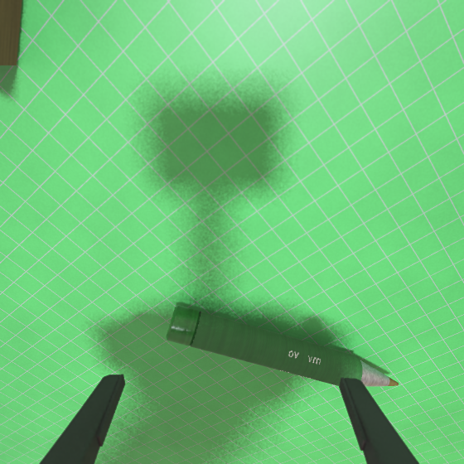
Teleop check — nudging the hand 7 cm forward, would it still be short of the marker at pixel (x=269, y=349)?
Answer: no
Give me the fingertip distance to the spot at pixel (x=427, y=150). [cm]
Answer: Roughly 10.7 cm.
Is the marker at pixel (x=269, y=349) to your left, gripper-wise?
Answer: no
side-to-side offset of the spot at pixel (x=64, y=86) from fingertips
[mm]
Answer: I'd say 58 mm to the left.
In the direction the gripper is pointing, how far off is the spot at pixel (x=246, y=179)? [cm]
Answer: About 4.2 cm, forward only.
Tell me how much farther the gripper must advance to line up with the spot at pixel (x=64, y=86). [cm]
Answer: Close to 4.2 cm.
